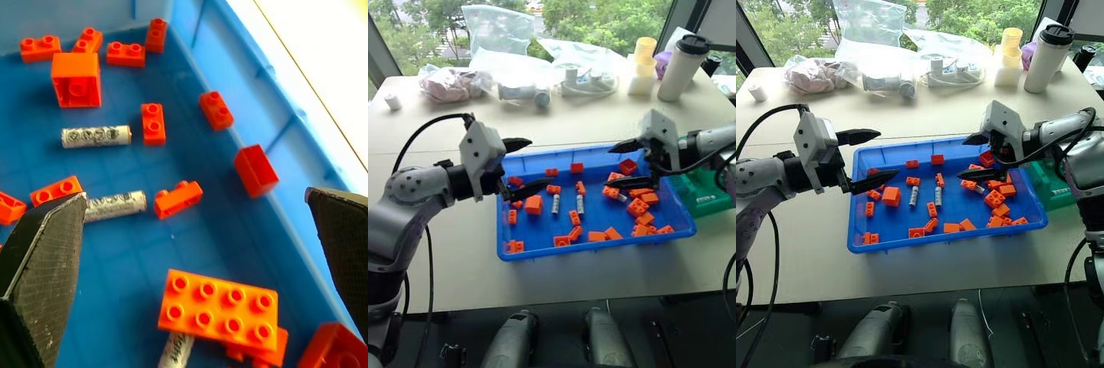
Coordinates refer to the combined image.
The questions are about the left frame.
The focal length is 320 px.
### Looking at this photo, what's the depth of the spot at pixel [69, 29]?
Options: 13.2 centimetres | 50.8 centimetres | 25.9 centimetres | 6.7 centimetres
25.9 centimetres

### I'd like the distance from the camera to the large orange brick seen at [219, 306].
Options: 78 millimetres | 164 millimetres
164 millimetres

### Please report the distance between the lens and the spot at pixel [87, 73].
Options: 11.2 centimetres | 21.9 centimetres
21.9 centimetres

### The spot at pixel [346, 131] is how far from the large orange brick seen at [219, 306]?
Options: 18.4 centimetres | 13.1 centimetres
18.4 centimetres

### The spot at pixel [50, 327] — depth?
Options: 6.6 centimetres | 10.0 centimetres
6.6 centimetres

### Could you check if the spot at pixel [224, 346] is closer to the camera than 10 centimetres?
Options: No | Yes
No

